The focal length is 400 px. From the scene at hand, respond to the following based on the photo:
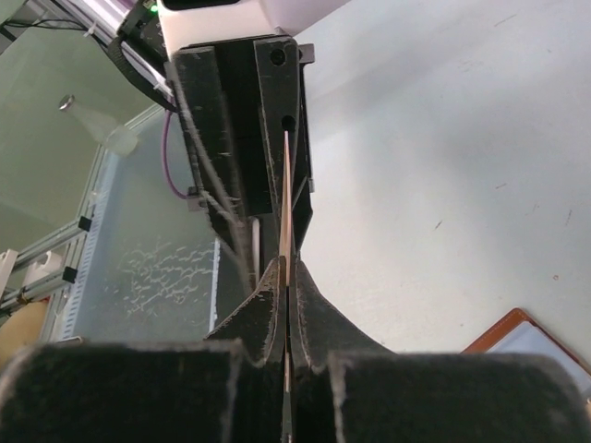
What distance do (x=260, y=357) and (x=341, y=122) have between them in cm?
53.7

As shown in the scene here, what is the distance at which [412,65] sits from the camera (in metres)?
0.546

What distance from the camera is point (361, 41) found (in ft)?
2.079

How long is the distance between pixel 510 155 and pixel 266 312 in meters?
0.396

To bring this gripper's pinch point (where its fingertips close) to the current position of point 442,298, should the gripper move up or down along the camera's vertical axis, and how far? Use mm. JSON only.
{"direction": "down", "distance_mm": 56}

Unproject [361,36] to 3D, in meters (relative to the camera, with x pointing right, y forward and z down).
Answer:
(0.106, 0.641, -0.299)

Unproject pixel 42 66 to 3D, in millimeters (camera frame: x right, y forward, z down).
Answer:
(-934, 1449, -572)

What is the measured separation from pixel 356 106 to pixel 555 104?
247 mm

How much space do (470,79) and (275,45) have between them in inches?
14.64

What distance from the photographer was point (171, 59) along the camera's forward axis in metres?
0.194

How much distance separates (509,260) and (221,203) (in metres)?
0.280

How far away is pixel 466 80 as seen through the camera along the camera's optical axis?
48.1 cm

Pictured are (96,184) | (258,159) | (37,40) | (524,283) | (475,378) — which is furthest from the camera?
(37,40)

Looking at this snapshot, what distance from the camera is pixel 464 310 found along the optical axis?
0.362m

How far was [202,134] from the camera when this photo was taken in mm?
195

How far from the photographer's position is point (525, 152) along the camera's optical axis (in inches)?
15.68

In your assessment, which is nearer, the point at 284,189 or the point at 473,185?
the point at 284,189

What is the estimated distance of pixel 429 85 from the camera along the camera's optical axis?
1.681ft

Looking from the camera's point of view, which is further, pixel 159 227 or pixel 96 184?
pixel 96 184

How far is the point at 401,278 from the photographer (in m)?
0.410

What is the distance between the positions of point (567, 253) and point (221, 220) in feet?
0.978

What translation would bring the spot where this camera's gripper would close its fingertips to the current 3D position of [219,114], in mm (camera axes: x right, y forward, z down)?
(-35, 47, -70)

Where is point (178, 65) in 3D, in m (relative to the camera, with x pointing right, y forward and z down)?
(-0.057, 0.191, -0.075)

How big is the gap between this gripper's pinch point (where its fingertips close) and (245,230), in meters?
0.064

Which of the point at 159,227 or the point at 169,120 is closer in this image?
the point at 159,227

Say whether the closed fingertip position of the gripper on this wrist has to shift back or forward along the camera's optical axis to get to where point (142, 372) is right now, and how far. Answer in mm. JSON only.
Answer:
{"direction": "back", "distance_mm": 118}

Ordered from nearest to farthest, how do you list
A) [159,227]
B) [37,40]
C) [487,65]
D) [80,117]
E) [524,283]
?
[524,283] < [487,65] < [159,227] < [80,117] < [37,40]
